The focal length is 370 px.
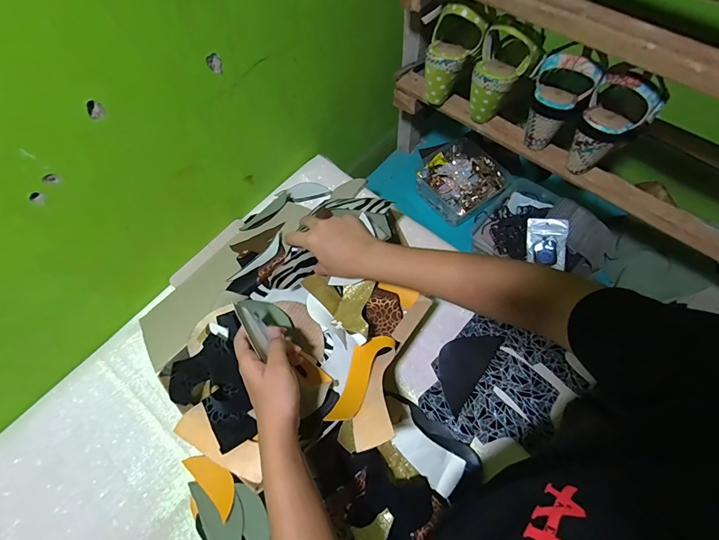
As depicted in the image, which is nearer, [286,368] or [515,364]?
[286,368]

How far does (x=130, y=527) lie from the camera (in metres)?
0.50

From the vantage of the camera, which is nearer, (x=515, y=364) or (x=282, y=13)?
(x=282, y=13)

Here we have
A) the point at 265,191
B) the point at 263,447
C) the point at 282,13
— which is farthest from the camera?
the point at 265,191

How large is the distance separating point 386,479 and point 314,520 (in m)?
0.18

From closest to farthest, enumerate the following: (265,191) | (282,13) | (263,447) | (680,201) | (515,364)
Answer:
(263,447) → (282,13) → (515,364) → (265,191) → (680,201)

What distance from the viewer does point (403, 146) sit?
90.7 centimetres

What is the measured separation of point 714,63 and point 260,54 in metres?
0.51

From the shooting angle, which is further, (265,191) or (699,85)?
(265,191)

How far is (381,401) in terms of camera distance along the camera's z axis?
428mm

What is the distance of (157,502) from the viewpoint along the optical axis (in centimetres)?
51.7

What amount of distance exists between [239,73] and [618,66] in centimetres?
47.3

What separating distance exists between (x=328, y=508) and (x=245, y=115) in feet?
1.82

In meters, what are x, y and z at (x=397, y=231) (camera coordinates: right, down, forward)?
(0.066, -0.068, 0.657)

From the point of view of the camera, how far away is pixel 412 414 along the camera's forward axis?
544 millimetres

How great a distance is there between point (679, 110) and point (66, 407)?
106.5 cm

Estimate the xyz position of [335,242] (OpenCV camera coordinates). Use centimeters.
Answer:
(-2.9, -3.3, 44.9)

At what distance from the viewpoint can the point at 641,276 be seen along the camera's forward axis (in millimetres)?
730

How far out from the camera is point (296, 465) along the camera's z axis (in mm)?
345

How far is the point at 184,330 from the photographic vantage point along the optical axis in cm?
50.2

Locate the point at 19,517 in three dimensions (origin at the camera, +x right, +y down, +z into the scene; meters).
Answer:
(-0.465, 0.339, 0.512)

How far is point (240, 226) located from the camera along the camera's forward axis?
67.8cm

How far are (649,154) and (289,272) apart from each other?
2.631 ft
